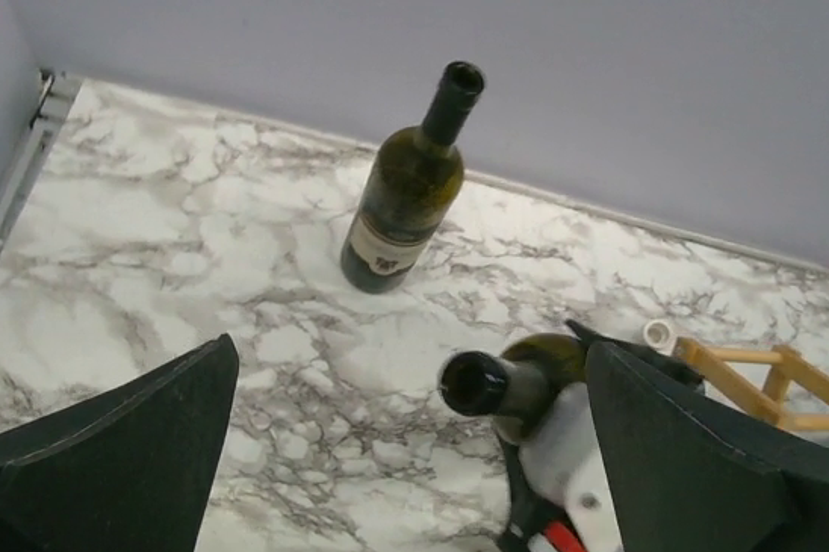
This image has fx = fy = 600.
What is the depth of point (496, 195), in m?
0.74
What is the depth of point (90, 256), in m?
0.56
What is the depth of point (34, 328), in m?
0.52
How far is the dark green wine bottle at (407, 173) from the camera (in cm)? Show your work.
True size ≈ 7.0 cm
Opposite edges: (376, 161), (458, 193)
Size in the image = √((458 − 376)² + (193 − 161)²) = 88 px
Distance from the camera = focal length × true size / size in the image = 600 × 7.0 / 88 = 47.7 cm
